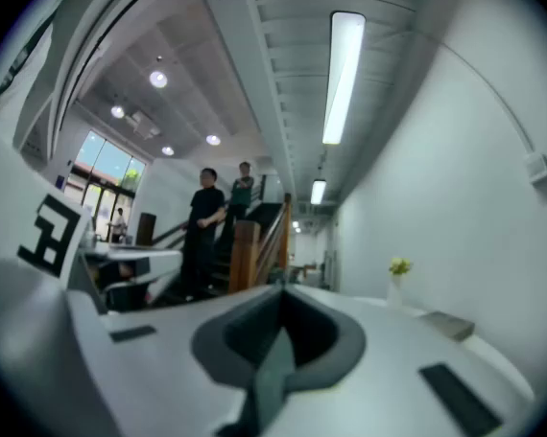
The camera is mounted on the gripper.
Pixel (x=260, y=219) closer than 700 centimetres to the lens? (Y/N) Y
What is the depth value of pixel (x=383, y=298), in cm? 107.9 centimetres
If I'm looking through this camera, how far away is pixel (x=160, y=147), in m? 1.847 metres
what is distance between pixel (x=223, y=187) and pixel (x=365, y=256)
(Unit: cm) 321.2 centimetres
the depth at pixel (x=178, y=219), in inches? 84.1 inches
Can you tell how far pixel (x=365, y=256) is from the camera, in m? 1.726 metres
